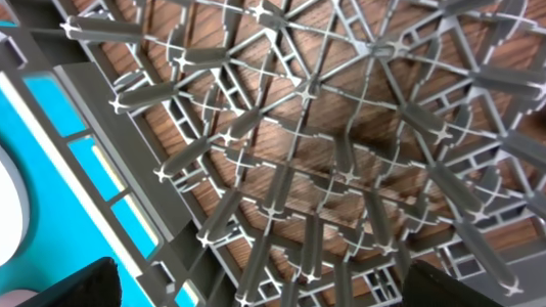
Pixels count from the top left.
- Is pixel <237, 11> out past 9.6 cm from the camera?
- Yes.
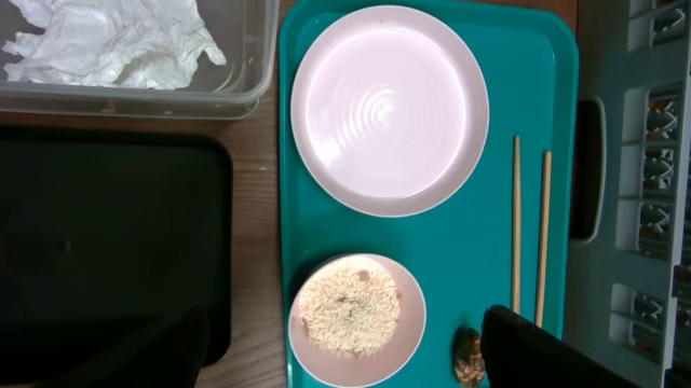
- Is pixel <358, 64> out past 80 cm from the camera?
- No.
